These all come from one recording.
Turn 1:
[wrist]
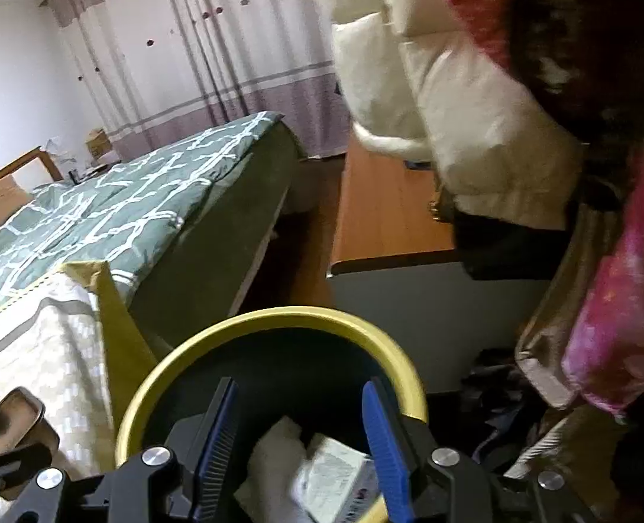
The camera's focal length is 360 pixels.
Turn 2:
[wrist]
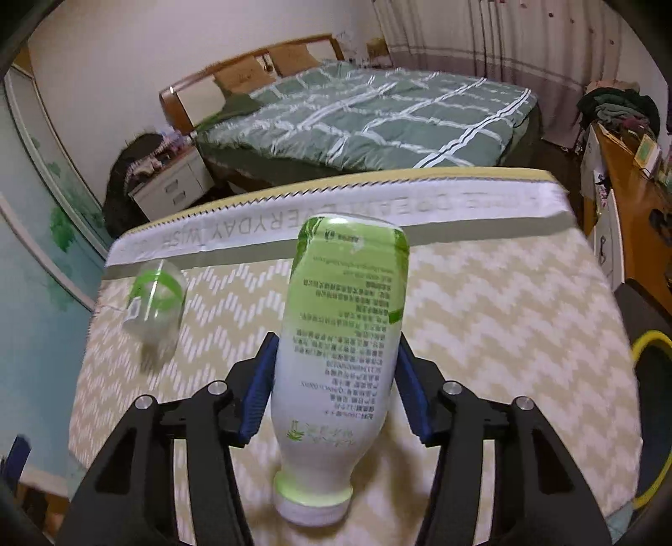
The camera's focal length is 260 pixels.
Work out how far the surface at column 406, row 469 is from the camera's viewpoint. approximately 11.5 cm
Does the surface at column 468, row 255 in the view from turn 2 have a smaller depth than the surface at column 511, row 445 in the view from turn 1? yes
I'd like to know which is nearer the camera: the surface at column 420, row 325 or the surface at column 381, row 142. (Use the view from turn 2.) the surface at column 420, row 325
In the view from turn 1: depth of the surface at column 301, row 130 approximately 277.4 cm
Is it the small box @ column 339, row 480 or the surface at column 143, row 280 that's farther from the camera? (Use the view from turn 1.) the surface at column 143, row 280
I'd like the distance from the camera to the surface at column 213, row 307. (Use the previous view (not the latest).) approximately 103.2 cm
